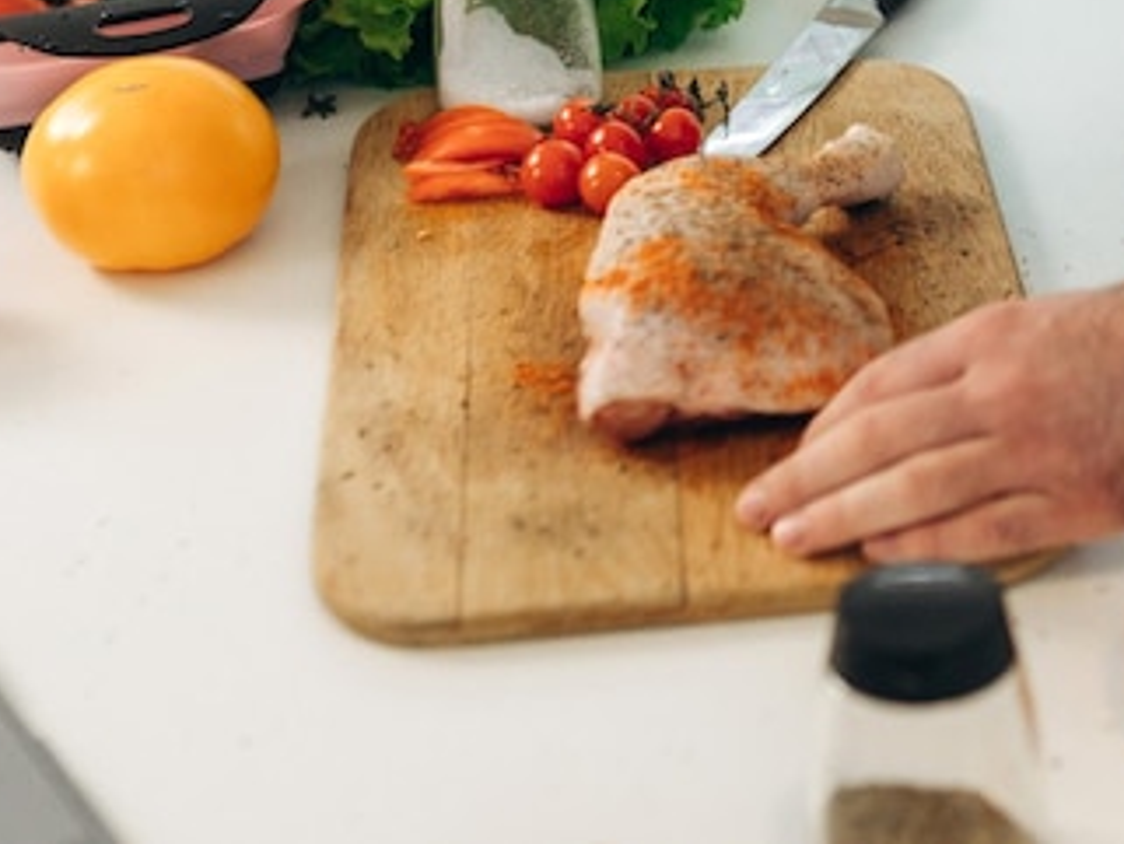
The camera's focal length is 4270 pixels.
Quick check: width of the raw chicken meat in feet? Tell me briefly.

The raw chicken meat has a width of 0.4 ft.

Need depth of the raw chicken meat from the camera. [feet] Tell me briefly.

From where the picture was taken, the raw chicken meat is about 5.3 ft away.

